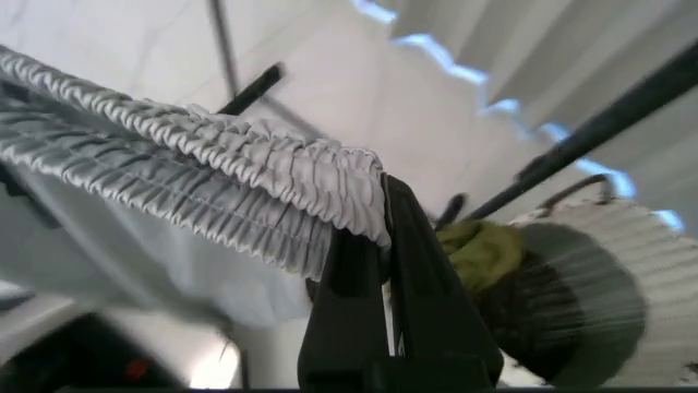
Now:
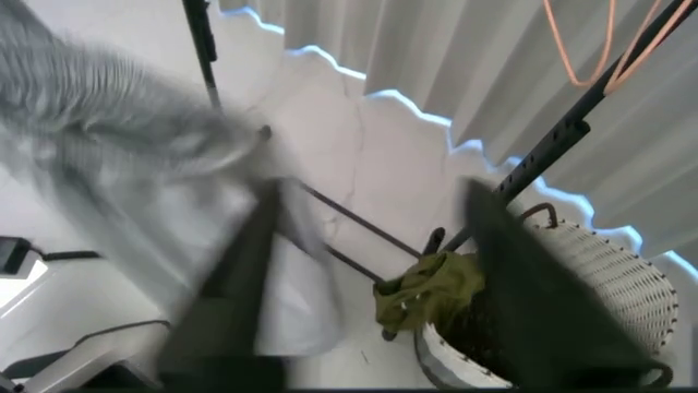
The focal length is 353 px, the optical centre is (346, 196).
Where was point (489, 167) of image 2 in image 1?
[522, 132]
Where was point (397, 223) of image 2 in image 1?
[414, 185]
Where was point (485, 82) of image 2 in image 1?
[534, 31]
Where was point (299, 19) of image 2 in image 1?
out of view
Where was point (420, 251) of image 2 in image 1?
[437, 217]
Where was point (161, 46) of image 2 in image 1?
out of view
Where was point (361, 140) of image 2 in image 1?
[382, 90]
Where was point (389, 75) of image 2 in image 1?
[424, 17]
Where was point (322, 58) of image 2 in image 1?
out of view
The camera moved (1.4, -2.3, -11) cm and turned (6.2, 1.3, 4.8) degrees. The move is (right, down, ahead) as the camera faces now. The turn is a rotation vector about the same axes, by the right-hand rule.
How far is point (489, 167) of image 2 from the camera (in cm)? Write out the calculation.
Same point in image 1: (522, 132)
Lens distortion: small
Corrected for the turn = (522, 132) rotated by (-6.2, -1.3, -4.8) degrees = (505, 158)
Shift in x = 505 - 489 = 16 px
Pixels from centre = 505 - 346 = 159 px
Depth = (focal length * move right - pixels from centre * move ahead) / shift = (353 * 1.4 - 159 * (-11)) / 16 = (494.2 - (-1749)) / 16 = 2243.2 / 16 = 140.2 cm
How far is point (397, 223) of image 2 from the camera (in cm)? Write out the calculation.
Same point in image 1: (414, 185)
Lens distortion: small
Corrected for the turn = (414, 185) rotated by (-6.2, -1.3, -4.8) degrees = (406, 218)
Shift in x = 406 - 397 = 9 px, too small to triangulate
Depth: about 120.7 cm
